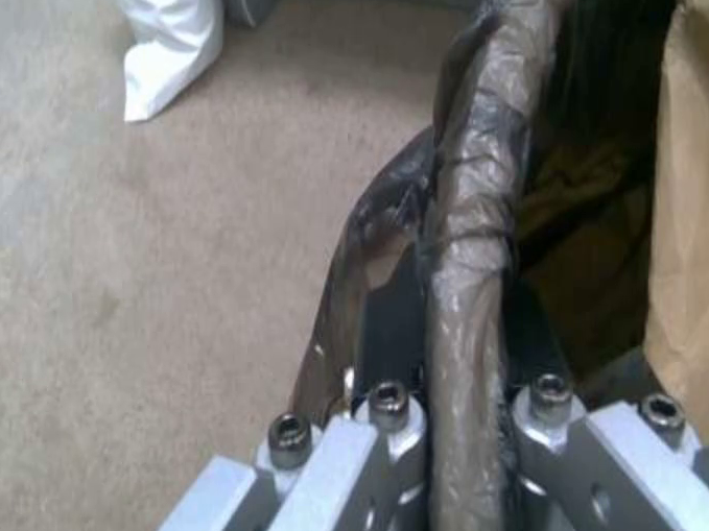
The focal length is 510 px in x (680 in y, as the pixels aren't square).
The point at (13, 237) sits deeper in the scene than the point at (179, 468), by 16.3 cm.
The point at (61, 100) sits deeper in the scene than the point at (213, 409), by 24.4 cm.
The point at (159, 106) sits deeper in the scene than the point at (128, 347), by 15.7 cm.
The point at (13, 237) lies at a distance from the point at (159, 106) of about 22.3 cm.
